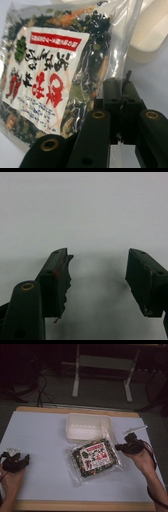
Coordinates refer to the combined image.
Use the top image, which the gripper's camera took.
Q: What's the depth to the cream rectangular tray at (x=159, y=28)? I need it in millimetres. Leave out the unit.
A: 231
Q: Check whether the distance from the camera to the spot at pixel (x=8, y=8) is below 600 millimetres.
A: yes
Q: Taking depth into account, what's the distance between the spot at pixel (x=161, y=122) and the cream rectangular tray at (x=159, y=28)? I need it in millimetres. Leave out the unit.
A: 217
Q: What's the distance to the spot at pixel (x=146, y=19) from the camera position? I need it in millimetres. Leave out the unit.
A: 201
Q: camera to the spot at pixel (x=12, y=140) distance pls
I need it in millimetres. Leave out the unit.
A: 224
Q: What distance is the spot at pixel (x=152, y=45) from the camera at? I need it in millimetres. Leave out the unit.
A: 224
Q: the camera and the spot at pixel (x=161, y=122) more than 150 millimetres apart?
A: no
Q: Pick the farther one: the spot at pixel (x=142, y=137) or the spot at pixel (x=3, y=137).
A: spot at pixel (x=3, y=137)
